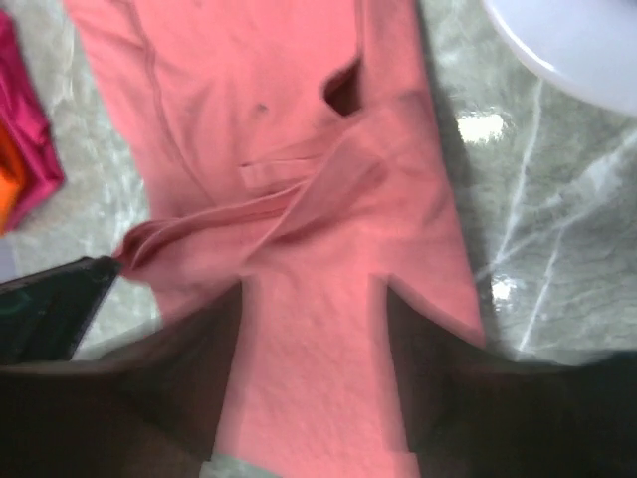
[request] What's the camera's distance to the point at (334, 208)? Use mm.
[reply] 206
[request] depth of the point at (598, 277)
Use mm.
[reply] 156
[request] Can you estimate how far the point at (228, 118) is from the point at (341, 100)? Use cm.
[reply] 8.7
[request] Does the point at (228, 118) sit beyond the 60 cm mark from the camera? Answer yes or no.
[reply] No
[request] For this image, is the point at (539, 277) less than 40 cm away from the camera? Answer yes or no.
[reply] Yes
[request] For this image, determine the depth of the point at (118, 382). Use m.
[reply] 0.061
